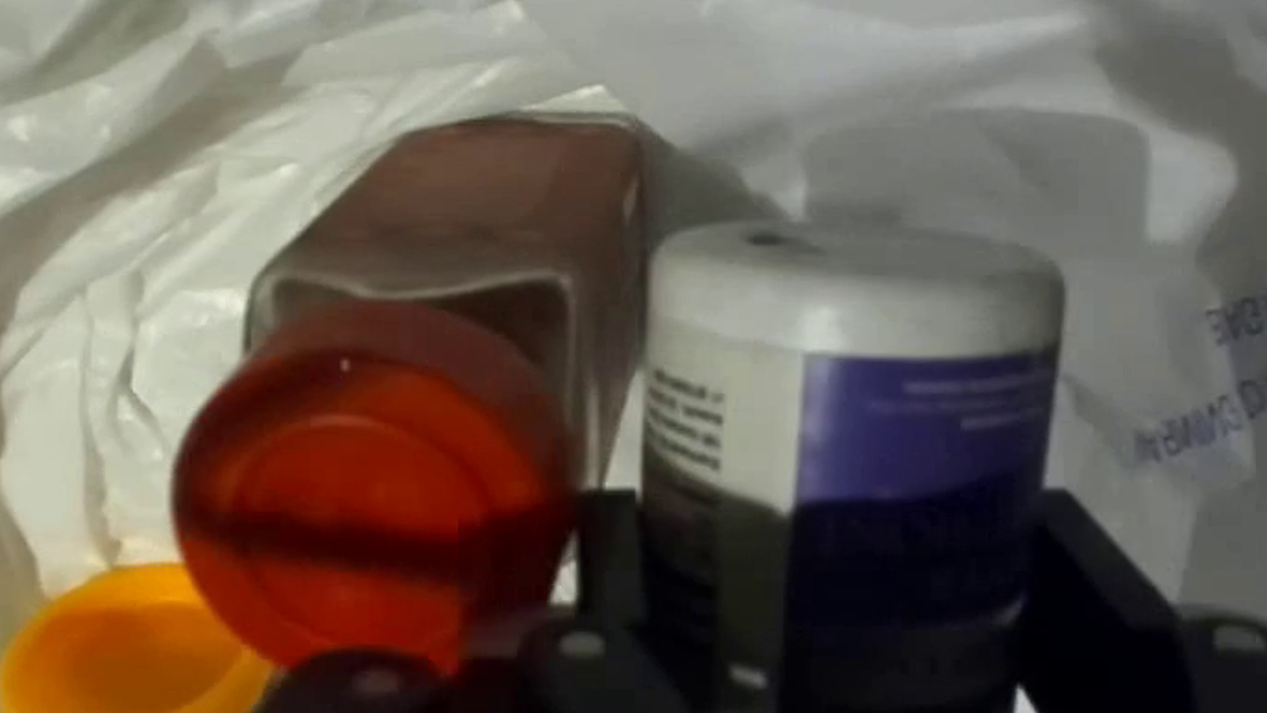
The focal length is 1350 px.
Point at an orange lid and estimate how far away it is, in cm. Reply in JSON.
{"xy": [375, 510], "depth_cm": 14.6}
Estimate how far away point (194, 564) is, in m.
0.152
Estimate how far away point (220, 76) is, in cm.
19.9
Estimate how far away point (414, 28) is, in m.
0.203
